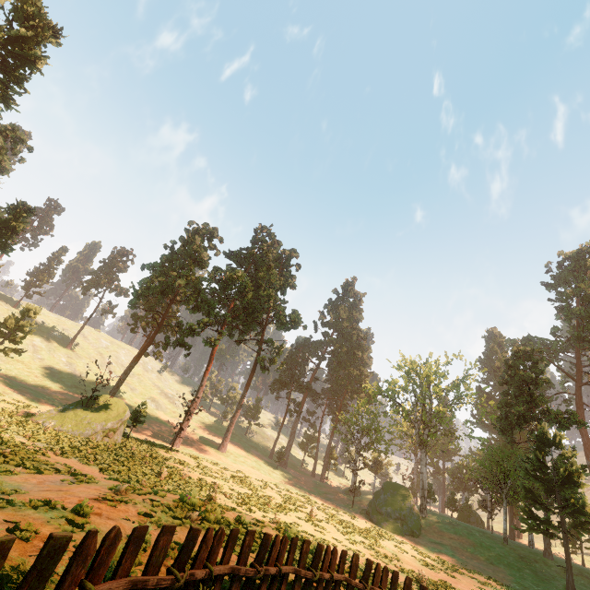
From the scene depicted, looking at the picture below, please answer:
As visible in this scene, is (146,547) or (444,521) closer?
(146,547)

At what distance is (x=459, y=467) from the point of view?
5641cm

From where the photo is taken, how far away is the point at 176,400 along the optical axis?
66188 millimetres

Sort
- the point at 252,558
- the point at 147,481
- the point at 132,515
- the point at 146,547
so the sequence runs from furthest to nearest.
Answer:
the point at 147,481, the point at 252,558, the point at 132,515, the point at 146,547

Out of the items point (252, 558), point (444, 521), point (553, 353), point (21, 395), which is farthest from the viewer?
point (553, 353)

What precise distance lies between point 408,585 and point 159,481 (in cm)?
1519

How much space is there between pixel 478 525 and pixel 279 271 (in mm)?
52858

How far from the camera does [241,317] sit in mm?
46656

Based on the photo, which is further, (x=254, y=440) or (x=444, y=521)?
(x=254, y=440)

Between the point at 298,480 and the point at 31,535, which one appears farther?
the point at 298,480

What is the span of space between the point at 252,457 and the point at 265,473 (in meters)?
6.23

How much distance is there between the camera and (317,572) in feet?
26.5

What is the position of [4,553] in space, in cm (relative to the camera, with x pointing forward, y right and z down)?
(280, -276, 245)

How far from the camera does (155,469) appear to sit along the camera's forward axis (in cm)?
2116

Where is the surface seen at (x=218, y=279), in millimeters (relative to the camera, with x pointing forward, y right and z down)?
(47469, -12238, -2448)

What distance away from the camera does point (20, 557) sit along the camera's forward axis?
4.39 m

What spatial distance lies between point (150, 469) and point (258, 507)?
26.7 feet

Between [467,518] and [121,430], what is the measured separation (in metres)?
53.7

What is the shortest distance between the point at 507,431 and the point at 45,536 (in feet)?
154

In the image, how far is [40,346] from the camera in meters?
53.2

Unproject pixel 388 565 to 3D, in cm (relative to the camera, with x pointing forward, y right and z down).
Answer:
(2012, 638, 1846)

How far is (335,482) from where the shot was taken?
187ft

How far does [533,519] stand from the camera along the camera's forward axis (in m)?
28.8
